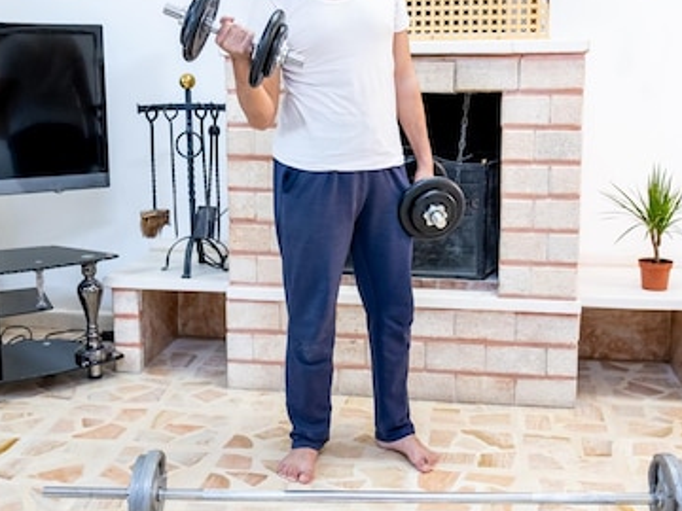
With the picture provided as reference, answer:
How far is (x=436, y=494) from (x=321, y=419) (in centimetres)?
50

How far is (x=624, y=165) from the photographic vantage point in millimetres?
3229

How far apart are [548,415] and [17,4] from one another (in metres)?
2.55

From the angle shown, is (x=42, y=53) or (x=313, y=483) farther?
(x=42, y=53)

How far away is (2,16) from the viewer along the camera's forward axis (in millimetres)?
3572

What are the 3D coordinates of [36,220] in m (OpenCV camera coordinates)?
(-1.25, -0.15, 3.72)

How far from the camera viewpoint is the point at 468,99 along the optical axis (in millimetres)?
3126

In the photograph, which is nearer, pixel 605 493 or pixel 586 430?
pixel 605 493

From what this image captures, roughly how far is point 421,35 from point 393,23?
699 millimetres

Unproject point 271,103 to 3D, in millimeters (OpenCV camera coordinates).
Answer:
(-171, -378, 2212)

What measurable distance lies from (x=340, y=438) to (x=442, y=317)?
54 cm

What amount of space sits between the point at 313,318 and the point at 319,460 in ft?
1.52

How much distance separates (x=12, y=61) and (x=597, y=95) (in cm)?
206

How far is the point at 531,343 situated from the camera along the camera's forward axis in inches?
115

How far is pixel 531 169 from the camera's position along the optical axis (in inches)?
112

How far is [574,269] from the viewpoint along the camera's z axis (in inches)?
113

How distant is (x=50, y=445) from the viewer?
269 cm

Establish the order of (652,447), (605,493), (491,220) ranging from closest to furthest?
(605,493) → (652,447) → (491,220)

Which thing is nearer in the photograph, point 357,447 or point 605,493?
point 605,493

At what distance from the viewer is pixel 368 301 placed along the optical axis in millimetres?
2433

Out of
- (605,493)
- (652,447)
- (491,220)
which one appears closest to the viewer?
(605,493)

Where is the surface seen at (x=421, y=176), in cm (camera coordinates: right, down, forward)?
(22, -21, 237)

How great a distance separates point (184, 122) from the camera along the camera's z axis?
354cm
